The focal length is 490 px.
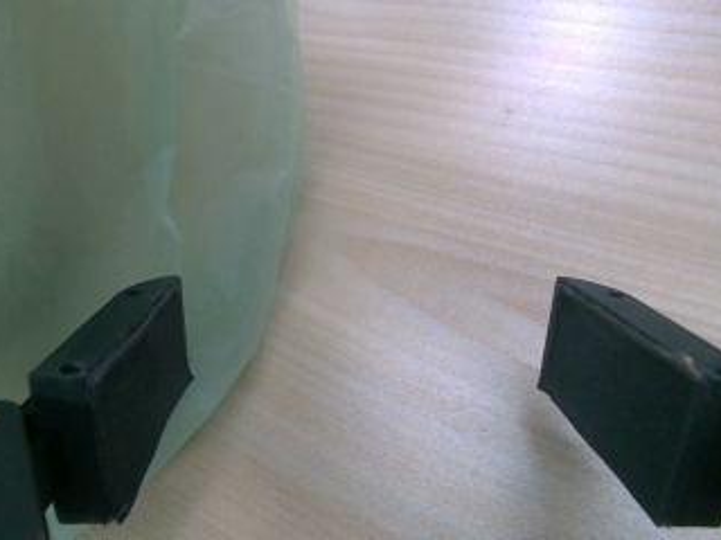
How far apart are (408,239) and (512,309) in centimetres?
3.5

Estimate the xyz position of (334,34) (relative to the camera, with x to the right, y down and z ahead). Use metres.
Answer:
(-0.011, -0.096, 0.198)

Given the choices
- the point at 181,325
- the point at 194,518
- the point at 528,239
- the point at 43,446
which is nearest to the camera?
the point at 43,446

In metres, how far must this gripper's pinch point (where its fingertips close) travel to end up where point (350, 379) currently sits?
0.025

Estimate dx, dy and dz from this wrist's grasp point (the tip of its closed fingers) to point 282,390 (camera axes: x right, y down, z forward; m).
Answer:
(-0.020, 0.025, 0.014)

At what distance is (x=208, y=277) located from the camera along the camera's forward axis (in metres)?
0.127

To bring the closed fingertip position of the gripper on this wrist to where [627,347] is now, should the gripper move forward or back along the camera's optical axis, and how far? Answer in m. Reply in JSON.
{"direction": "back", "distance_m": 0.037}

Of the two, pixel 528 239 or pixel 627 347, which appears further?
pixel 528 239

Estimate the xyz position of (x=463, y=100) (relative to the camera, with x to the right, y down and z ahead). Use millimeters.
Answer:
(34, -58, 169)

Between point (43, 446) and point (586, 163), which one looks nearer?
point (43, 446)

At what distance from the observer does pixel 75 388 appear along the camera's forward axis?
5.9 cm

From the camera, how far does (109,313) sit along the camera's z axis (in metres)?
0.077

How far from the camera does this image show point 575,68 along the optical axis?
0.170 meters

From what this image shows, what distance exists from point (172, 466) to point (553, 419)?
93 mm

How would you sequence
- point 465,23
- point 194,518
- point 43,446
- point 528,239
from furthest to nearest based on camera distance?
point 465,23 → point 528,239 → point 194,518 → point 43,446

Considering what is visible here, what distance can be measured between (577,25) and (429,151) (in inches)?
3.01

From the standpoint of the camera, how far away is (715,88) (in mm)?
157

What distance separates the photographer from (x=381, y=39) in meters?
0.193

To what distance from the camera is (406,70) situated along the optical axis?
0.594 ft

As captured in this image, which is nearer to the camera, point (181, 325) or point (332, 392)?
point (181, 325)

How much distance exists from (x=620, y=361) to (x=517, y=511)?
4.8 cm

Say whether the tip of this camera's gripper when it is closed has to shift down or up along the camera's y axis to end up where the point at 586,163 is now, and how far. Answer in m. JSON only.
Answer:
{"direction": "up", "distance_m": 0.038}

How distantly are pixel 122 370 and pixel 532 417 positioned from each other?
0.295 feet

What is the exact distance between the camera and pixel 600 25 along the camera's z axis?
179mm

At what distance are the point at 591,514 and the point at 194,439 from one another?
0.092 metres

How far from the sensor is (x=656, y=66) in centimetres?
16.5

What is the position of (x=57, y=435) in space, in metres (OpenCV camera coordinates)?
(-0.040, 0.022, 0.061)
